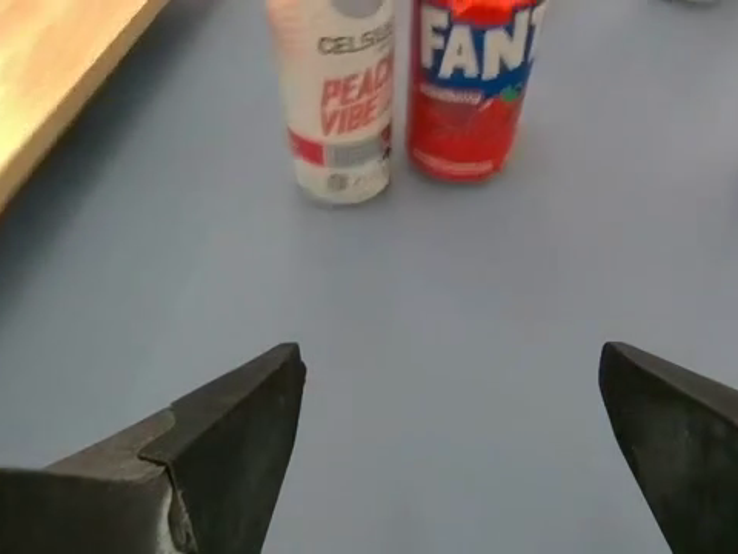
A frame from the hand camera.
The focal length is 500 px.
Operator: Which of the surface at 717,108 and the surface at 40,256 is the camera farther from?
Robot: The surface at 717,108.
Operator: Work out how far the surface at 672,328 is from the camera's viewpoint.
Robot: 256mm.
Operator: is the surface at 391,422 behind the surface at 644,123 depth-wise
Write 1 for yes and 0 for no.
Robot: 0
Operator: what is distance of the surface at 13,128 to the camera
Robot: 272mm.
Operator: Depth of the surface at 494,179 from the viewer?
Robot: 324mm.
Operator: how far apart the surface at 644,123 and the surface at 391,422
Robot: 299mm.
